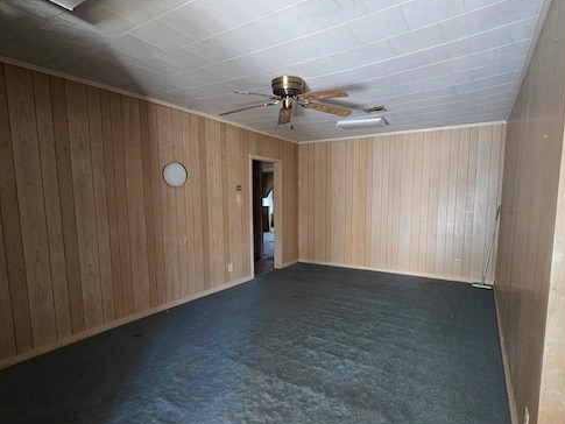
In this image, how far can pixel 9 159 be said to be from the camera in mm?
2423

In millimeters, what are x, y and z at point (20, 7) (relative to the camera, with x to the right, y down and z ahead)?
(-1425, -1104, 1812)

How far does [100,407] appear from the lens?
1819 mm

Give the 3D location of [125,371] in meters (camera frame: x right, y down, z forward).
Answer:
(-1.17, 1.19, 2.22)

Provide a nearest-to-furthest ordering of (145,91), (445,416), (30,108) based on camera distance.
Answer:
(445,416)
(30,108)
(145,91)

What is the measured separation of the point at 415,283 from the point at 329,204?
6.59 ft

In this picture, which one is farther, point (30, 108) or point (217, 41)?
point (30, 108)

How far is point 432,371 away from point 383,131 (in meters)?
3.51

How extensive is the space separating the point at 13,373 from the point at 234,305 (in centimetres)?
192

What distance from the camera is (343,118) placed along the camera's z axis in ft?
12.9

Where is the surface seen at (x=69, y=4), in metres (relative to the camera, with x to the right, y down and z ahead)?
(-1.06, -1.03, 1.65)

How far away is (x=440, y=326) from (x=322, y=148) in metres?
3.56

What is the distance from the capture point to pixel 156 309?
133 inches

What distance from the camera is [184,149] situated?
3.69m

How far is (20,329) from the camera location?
242cm

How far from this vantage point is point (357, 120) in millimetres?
3901

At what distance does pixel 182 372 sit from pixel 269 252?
4.82 metres

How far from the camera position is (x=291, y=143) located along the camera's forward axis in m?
5.51

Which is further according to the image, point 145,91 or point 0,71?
point 145,91

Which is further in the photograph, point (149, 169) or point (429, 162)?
point (429, 162)

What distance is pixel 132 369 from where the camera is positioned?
7.32 ft

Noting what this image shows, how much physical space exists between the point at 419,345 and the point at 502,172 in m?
2.81

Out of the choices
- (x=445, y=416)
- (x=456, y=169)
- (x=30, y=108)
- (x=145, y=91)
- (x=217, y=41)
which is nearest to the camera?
(x=445, y=416)
